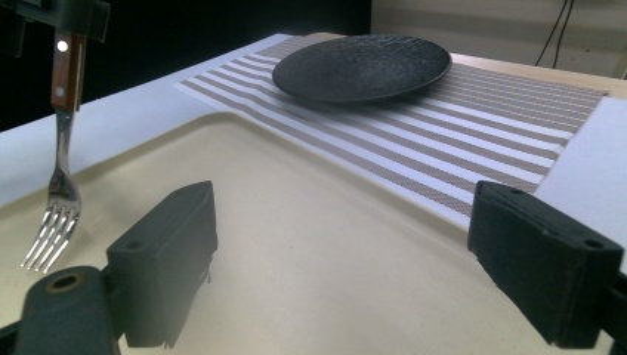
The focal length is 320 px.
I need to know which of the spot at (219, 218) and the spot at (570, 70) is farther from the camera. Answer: The spot at (570, 70)
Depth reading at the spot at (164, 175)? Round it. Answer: 28 centimeters
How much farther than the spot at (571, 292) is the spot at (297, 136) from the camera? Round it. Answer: 24 centimeters
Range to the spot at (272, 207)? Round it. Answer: 23 centimeters
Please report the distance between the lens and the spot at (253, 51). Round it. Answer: 54 centimeters
